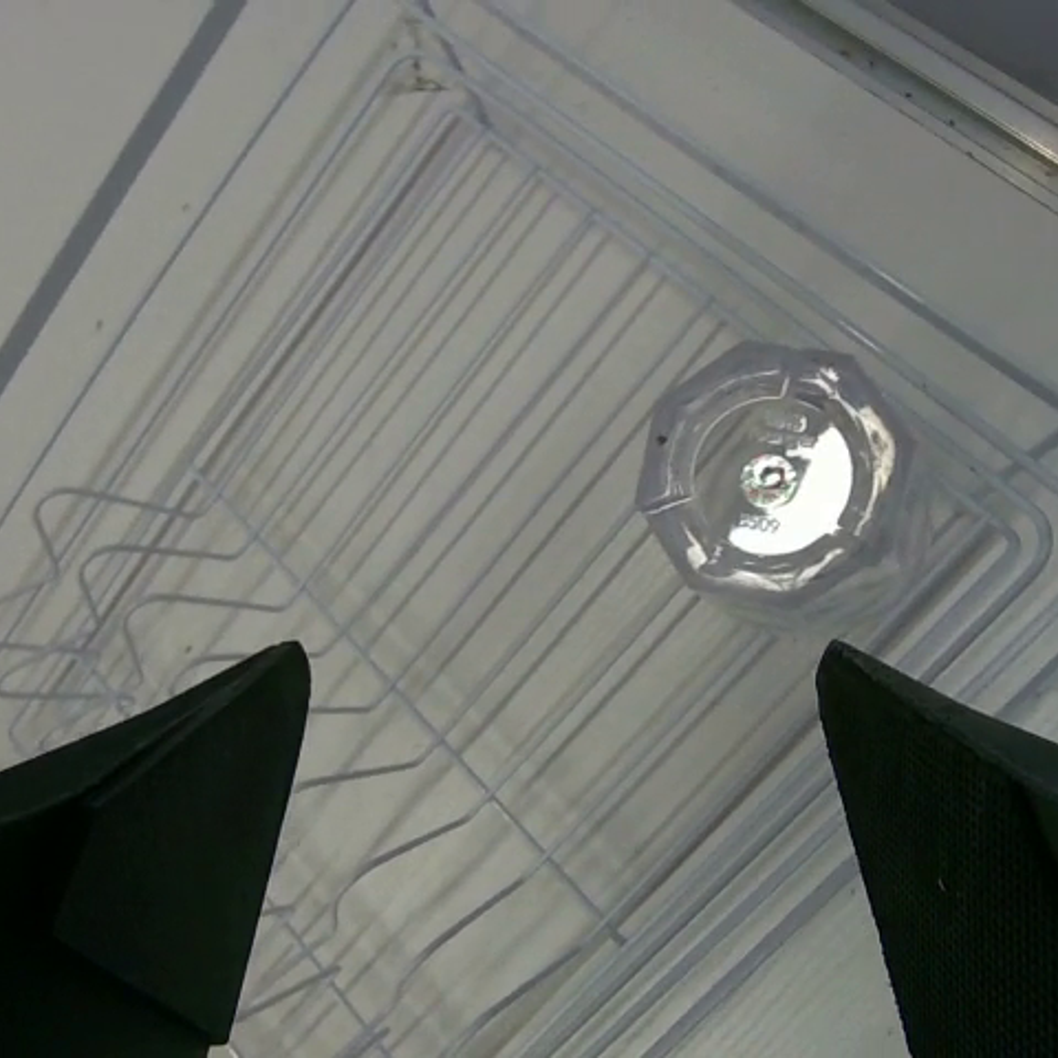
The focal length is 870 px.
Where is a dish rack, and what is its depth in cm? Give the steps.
Location: (563, 781)
Edges: (243, 998), (803, 216)
Span in the image = sqrt((803 - 243)**2 + (998 - 216)**2) = 962 px
Physical span ~ 40.6 cm
Distance = focal length * physical span / span in the image = 870 * 40.6 / 962 = 36.7 cm
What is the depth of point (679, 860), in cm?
32.5
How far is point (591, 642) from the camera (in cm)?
33.9
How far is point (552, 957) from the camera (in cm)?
34.0
